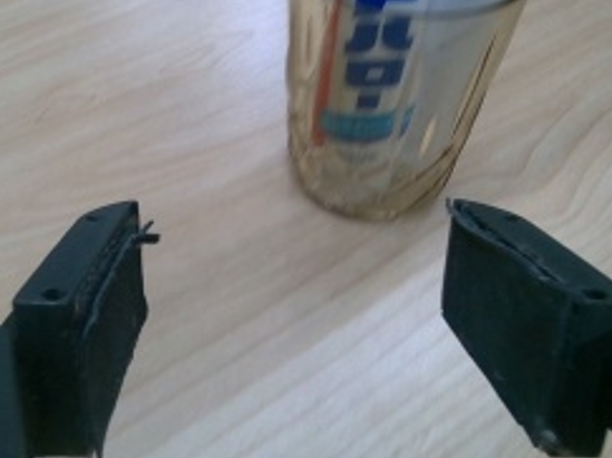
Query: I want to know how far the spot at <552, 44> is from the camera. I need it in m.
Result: It's about 0.316 meters away.
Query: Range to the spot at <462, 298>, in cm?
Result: It's roughly 10.1 centimeters from the lens.
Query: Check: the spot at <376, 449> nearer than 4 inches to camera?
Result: No
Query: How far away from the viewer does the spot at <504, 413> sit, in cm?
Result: I'd say 19.1 centimeters.
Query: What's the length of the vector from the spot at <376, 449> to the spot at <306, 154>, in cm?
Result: Close to 11.1 centimeters.
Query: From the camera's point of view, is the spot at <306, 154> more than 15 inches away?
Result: No
